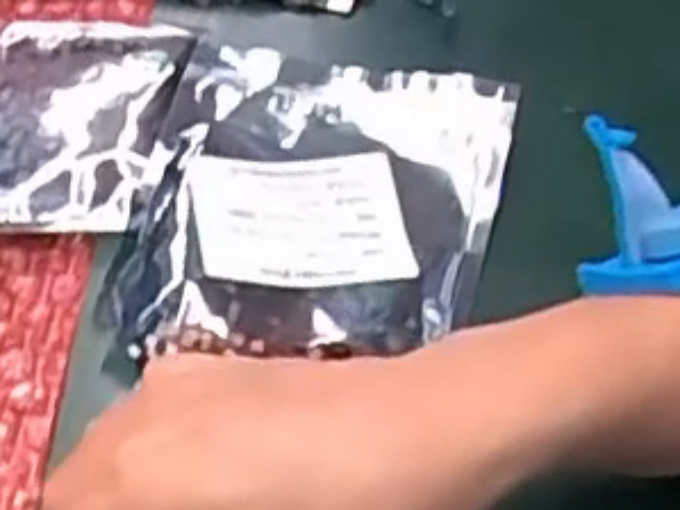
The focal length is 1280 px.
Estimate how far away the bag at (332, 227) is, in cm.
35.8
